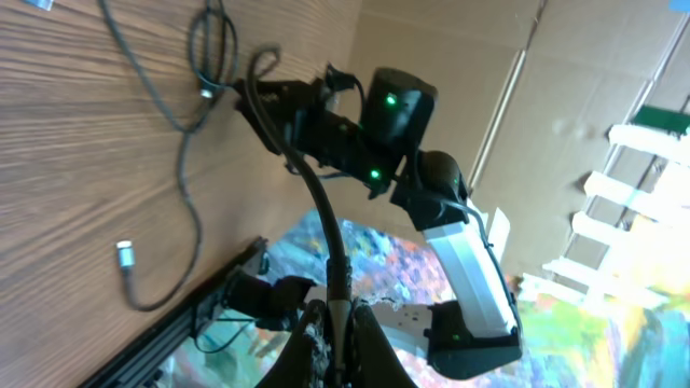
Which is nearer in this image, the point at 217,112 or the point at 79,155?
the point at 79,155

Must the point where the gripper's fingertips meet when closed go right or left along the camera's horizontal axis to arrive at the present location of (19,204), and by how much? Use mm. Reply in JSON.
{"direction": "left", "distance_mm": 235}

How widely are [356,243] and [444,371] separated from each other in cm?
70.1

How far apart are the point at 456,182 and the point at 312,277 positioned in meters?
0.936

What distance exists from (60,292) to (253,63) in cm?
34.6

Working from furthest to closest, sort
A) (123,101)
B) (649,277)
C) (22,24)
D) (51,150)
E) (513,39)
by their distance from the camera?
(649,277) > (513,39) > (123,101) > (51,150) > (22,24)

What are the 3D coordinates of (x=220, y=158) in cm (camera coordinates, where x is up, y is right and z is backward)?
(5.1, -17.7, -49.4)

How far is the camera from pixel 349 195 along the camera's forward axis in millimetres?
1104

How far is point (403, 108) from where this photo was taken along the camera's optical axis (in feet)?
1.106

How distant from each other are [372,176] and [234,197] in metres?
0.287

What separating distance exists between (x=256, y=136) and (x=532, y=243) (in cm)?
84.5

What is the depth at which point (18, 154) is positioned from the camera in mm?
240

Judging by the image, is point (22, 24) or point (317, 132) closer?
point (22, 24)

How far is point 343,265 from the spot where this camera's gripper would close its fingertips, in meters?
0.018

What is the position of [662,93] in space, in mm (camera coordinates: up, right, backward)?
(245, 762, -835)

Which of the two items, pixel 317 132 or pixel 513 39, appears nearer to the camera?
pixel 317 132

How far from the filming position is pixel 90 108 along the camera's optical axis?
0.279m

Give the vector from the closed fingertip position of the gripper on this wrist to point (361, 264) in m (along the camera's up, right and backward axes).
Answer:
(-0.200, 0.053, -1.083)

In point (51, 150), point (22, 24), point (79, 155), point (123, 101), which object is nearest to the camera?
point (22, 24)

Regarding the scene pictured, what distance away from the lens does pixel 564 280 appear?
1016mm

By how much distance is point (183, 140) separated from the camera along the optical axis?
1.325ft

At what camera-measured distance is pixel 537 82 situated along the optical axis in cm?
89.3

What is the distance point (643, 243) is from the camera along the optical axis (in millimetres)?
932

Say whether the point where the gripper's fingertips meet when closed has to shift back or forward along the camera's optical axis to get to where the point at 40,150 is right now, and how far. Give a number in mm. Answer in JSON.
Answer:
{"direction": "forward", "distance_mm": 157}

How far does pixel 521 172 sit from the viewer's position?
3.162 feet

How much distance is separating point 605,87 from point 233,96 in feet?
2.937

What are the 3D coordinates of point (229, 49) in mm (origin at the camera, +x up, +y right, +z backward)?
(180, -145, -430)
